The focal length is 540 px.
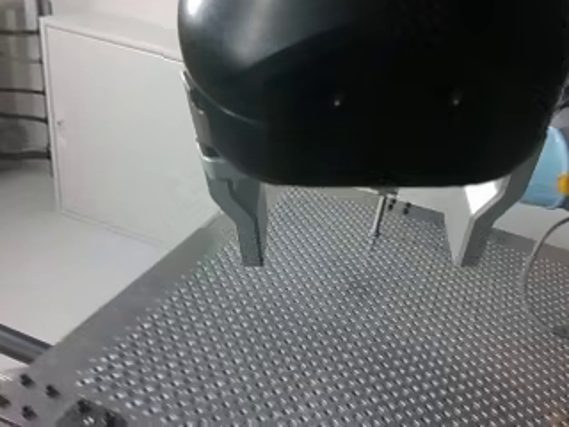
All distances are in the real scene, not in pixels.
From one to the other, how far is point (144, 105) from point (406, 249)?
1303 millimetres

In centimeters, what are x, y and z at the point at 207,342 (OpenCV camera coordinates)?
(-9.0, 15.1, 63.6)

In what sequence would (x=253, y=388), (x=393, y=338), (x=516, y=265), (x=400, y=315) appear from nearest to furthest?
(x=253, y=388) < (x=393, y=338) < (x=400, y=315) < (x=516, y=265)

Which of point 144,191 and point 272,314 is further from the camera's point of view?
point 144,191

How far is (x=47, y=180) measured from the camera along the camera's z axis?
2.539 meters

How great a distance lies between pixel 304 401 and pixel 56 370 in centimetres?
26.1

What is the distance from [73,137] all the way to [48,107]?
0.460ft

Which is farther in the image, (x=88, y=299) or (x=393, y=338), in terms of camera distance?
(x=88, y=299)

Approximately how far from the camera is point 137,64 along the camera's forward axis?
1.854 meters

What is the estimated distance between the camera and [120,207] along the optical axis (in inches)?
84.95

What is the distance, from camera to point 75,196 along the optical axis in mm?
2226

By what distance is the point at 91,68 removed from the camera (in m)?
1.925

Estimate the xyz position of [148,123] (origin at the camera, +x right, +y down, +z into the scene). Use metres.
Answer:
(-0.473, -0.313, 1.935)

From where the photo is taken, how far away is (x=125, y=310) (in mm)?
669

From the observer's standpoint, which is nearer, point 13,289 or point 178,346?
point 178,346

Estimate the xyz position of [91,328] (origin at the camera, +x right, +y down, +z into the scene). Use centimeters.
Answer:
(-22.1, 13.2, 63.4)

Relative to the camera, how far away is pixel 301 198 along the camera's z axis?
99.8 cm

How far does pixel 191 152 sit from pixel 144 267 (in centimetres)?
48.4

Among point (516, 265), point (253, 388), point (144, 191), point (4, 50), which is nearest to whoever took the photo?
point (253, 388)

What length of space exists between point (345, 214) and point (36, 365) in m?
0.558

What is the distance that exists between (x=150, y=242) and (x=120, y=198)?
0.678 feet

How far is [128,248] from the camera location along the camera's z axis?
2151 mm

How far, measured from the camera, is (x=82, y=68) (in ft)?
6.355
